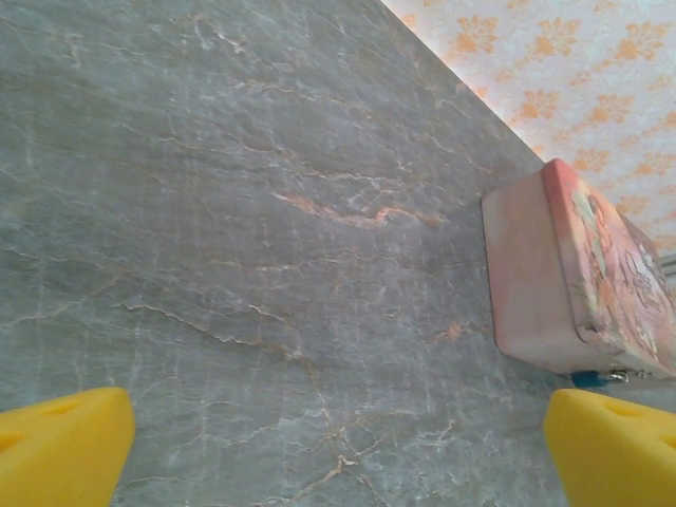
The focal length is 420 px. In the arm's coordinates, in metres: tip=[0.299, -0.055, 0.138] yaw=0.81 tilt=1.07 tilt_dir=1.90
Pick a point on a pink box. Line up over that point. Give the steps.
Pink box: pixel (581, 296)
Going straight down, the gripper lands at: (155, 429)
Error right in the image ~ 0.283 m
Error up in the image ~ 0.098 m
Image right, in the arm's axes = (cos(yaw), sin(yaw)) = (cos(0.81), sin(0.81)) = (0.689, 0.724)
Image up, in the arm's axes = (-sin(yaw), cos(yaw)) = (-0.724, 0.689)
Move = error right * image right + error up * image up = 0.283 * (0.689, 0.724) + 0.098 * (-0.724, 0.689) = (0.124, 0.272) m
Goal = tip + move = (0.299, -0.055) + (0.124, 0.272) = (0.423, 0.217) m
Distance to move = sqrt(0.124**2 + 0.272**2) = 0.299 m
Lined up before the move (within 0.02 m)? 0.299 >= 0.02, so no
